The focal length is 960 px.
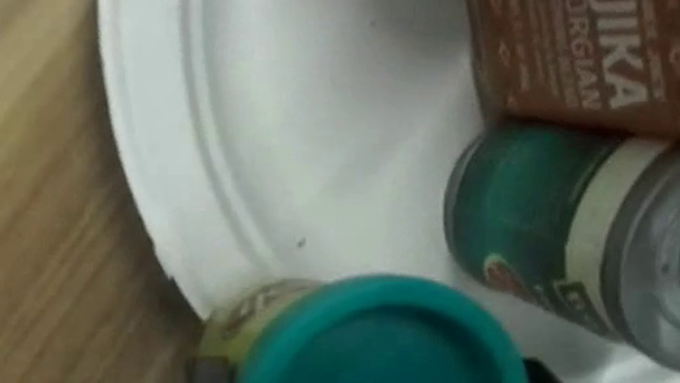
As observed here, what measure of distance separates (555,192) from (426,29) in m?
0.051

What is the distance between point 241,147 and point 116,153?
0.090 feet

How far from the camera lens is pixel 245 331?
16.9cm

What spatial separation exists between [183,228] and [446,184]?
2.85 inches

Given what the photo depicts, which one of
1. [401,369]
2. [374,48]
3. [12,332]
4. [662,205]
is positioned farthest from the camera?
[374,48]

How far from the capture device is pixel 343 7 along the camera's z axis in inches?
8.63

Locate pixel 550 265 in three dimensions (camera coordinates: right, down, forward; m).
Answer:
(0.042, 0.015, 0.201)

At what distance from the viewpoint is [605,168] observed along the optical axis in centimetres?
19.3

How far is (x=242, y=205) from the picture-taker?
20.6 cm

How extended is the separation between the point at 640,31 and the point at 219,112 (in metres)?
0.081

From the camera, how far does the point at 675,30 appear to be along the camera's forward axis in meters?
0.172

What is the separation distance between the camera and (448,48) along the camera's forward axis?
232 millimetres

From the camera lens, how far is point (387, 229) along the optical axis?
23.3 centimetres

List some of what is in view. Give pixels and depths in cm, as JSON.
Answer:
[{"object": "red-lidded jar", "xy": [586, 17], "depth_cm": 19.1}]

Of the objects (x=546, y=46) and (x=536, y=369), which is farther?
(x=546, y=46)

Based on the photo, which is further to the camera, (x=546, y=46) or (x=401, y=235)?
(x=401, y=235)

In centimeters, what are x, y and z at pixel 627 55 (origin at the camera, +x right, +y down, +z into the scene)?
(5.0, -2.4, 18.5)

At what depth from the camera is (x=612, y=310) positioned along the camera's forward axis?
185mm
